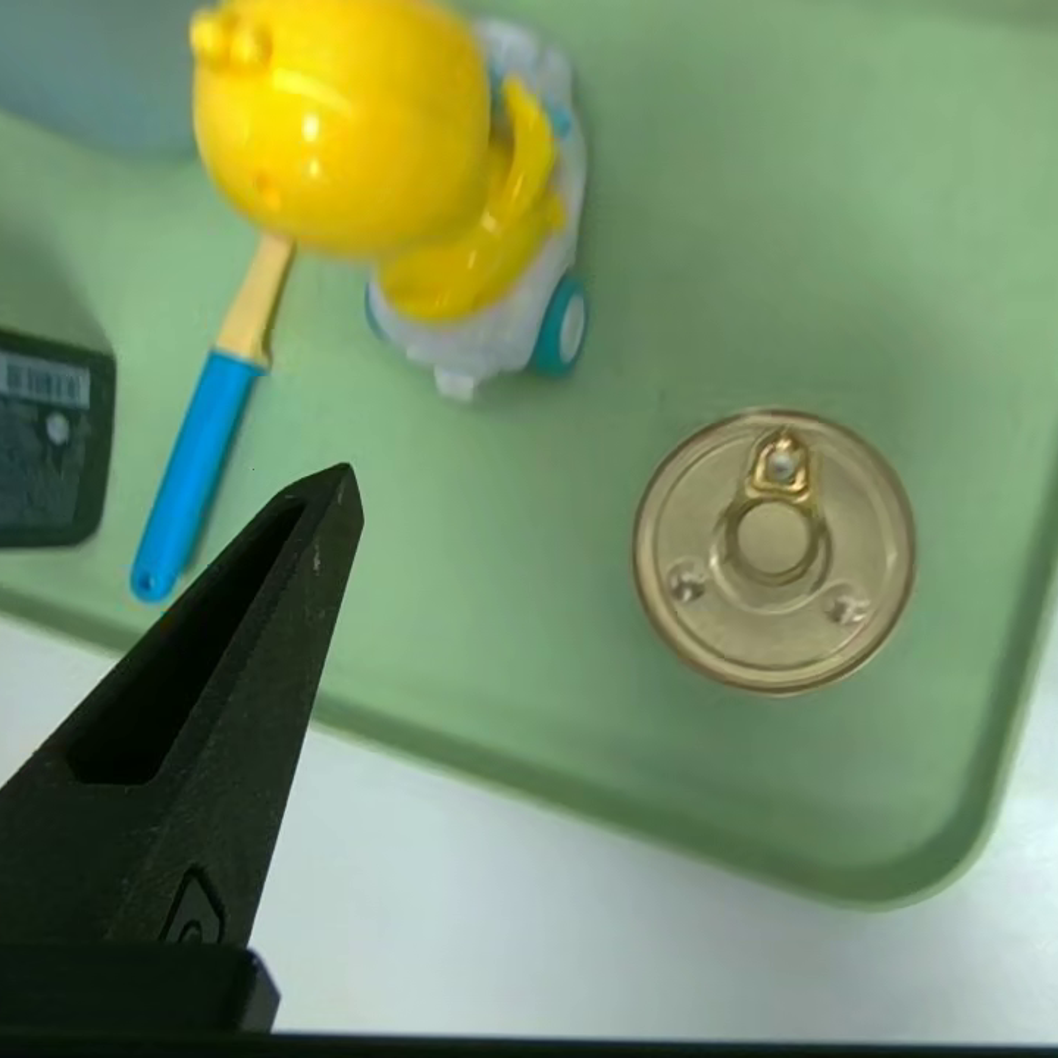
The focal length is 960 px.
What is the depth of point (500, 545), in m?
0.274
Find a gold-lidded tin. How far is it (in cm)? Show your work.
Location: (778, 538)
Opposite edges: (644, 499), (906, 604)
Size in pixels = sqrt((906 - 644)^2 + (604 - 499)^2) = 282 px
True size: about 6.6 cm
Depth = focal length * true size / size in pixels = 960 * 6.6 / 282 = 22.5 cm
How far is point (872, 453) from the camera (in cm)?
21.9
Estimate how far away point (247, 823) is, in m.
0.090
